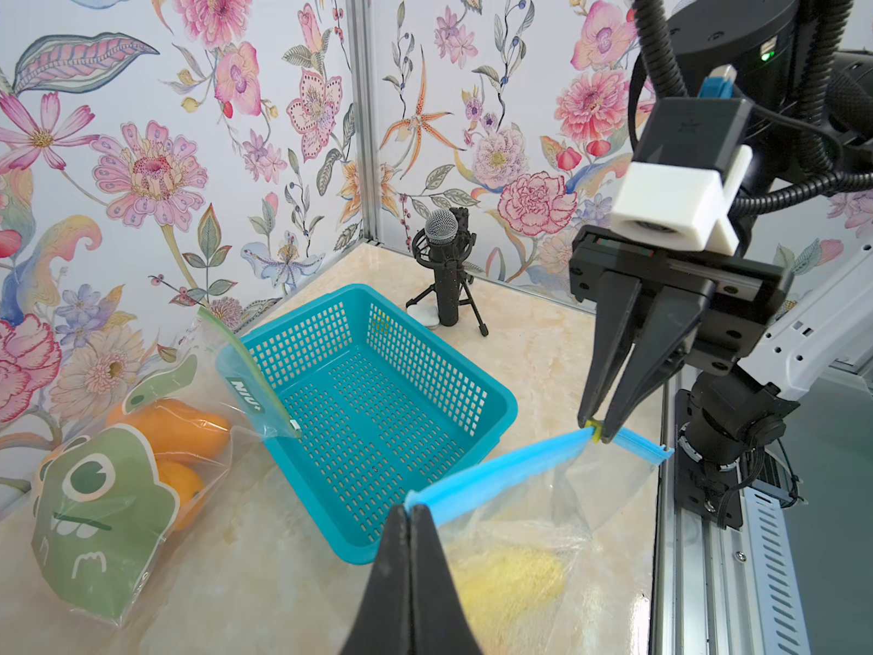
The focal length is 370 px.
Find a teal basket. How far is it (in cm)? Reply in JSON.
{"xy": [399, 412], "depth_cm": 55.8}
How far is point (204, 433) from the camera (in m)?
0.423
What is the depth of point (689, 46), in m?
0.179
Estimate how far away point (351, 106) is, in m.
0.835
